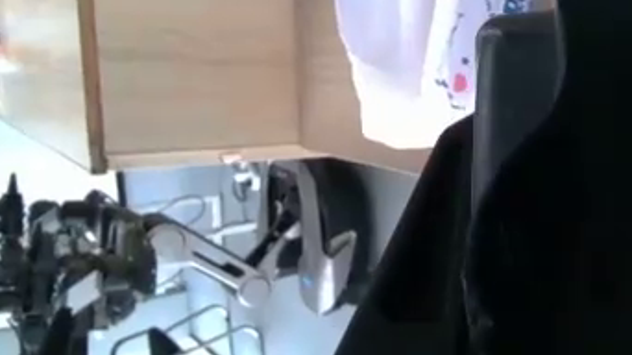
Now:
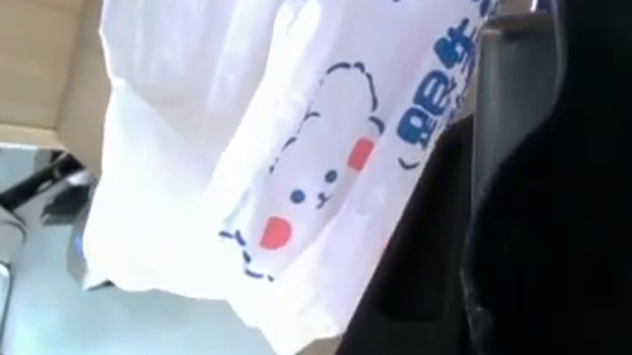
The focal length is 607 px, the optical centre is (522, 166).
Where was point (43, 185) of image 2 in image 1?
[270, 245]
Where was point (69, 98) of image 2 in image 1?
[303, 122]
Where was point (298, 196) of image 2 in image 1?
[466, 61]
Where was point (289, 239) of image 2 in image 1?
[468, 87]
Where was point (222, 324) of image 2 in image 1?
hidden
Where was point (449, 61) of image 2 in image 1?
out of view
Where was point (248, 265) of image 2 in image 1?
[453, 104]
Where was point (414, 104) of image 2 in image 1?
out of view
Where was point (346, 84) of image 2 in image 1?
out of view
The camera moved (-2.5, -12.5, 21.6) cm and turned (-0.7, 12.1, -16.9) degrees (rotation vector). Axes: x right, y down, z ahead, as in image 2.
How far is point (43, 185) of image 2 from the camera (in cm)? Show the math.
Same point in image 1: (270, 245)
Lens distortion: too large to triangulate
Depth by eye ~ 149.1 cm
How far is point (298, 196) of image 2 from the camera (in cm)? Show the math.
Same point in image 1: (466, 61)
Lens distortion: small
Corrected for the turn = (466, 61) rotated by (0.7, -12.1, 16.9) degrees = (370, 18)
Parallax in y = 18 - 196 = -178 px
Pixels from centre = 18 - 166 = -148 px
Depth = (focal length * move down - pixels from centre * move ahead) / parallax = (607 * (-12.5) - (-148) * 21.6) / (-178) = (-7587.5 - (-3196.8)) / (-178) = -4390.7 / (-178) = 24.7 cm
